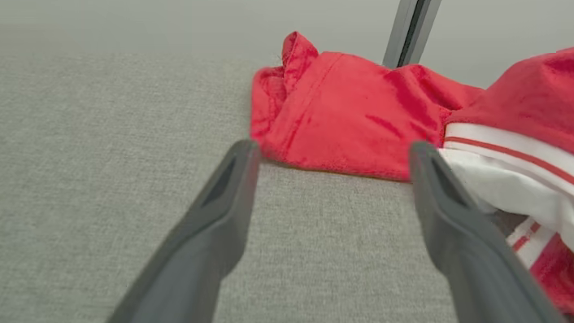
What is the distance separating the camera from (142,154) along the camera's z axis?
253 mm

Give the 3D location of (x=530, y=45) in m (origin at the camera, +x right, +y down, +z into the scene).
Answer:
(0.448, -0.212, 0.661)

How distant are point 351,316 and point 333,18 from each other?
1.834 ft

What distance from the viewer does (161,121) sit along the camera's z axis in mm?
281

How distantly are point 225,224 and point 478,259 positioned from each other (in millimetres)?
48

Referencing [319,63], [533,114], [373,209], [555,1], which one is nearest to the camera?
[533,114]

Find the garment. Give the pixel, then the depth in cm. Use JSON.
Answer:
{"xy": [558, 170], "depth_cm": 17.4}

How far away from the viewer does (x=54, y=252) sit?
0.197 meters

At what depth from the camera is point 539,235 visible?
197 mm

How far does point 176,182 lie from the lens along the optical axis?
0.237m

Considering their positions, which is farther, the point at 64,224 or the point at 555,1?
the point at 555,1

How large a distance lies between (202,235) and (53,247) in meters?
0.152

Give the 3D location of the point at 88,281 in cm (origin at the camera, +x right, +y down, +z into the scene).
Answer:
(-8.4, 5.0, 18.7)

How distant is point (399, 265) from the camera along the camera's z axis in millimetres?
204

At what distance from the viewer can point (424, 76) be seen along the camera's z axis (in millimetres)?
313

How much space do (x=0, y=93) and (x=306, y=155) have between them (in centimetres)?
21.5

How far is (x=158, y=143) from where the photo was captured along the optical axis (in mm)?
262

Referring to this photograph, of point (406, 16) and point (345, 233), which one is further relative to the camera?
point (406, 16)
